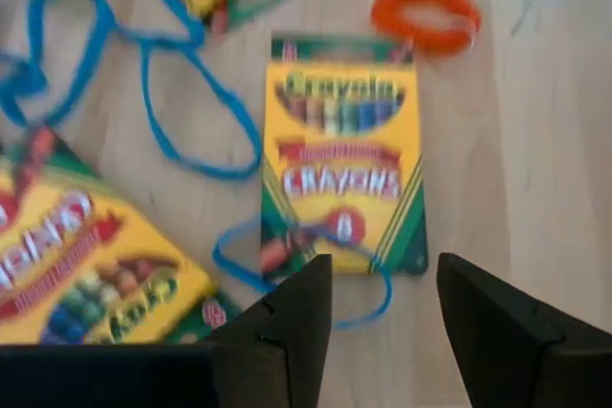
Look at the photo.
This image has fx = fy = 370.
### Set the gripper width for the crayon box at (342, 163): how wide is it? Use cm. Answer in JSON.
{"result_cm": 6.9}

### In this picture, how far from the camera is the crayon box at (342, 163)? Use cm. Answer in JSON.
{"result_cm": 16.0}

